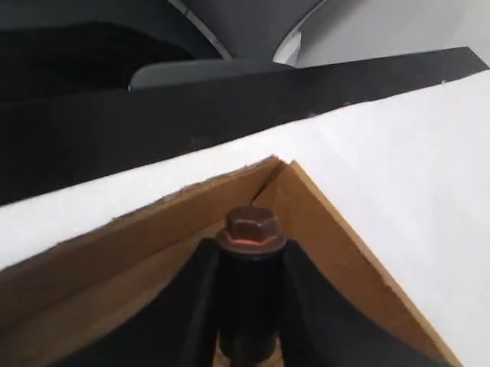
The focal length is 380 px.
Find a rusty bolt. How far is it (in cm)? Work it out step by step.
Position in the image: (250, 231)
Edge pixels: (223, 230), (279, 230)
Apparent span = 279 − 223 = 56 px
True span ≈ 1.6 cm
Distance = focal length × true span / apparent span = 380 × 1.6 / 56 = 10.9 cm
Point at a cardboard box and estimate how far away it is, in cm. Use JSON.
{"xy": [69, 294], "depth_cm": 15.8}
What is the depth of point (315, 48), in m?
0.738
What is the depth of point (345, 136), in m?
0.305
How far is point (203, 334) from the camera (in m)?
0.080
